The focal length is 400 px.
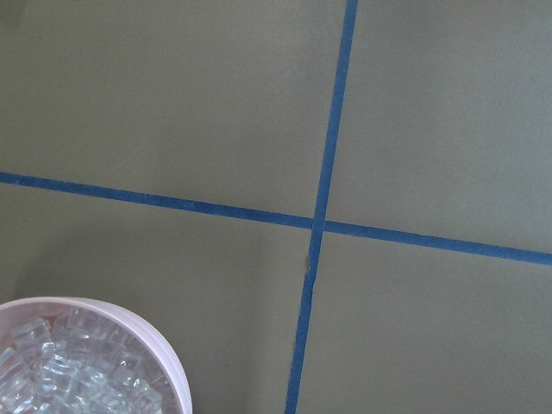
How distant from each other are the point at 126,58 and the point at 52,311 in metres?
0.24

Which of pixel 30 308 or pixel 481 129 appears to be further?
pixel 481 129

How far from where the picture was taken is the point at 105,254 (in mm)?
373

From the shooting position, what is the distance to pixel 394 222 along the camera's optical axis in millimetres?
358

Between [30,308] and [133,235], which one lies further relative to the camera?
[133,235]

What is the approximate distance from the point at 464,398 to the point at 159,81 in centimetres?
39.8

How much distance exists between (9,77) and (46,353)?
26.3cm

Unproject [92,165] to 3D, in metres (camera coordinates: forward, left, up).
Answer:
(0.377, 0.174, 0.038)

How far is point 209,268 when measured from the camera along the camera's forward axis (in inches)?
14.45

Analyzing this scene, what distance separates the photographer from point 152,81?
376 mm

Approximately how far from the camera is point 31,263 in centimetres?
37.7

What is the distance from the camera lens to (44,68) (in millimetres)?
383

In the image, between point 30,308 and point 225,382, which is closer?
point 30,308

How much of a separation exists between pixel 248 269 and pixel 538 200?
0.27m

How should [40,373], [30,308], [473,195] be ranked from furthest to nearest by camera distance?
[473,195] → [40,373] → [30,308]

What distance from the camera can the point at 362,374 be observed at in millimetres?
356

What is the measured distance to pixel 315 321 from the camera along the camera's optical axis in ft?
1.18

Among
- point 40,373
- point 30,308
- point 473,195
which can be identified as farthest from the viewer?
point 473,195

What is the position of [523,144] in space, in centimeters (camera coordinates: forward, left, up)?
(35.3, -21.9, 5.4)

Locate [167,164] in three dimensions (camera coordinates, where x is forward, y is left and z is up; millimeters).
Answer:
(372, 102, 39)

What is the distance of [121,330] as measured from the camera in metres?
0.32

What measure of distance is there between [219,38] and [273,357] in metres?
0.30

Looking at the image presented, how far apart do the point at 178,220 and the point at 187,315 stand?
3.45 inches
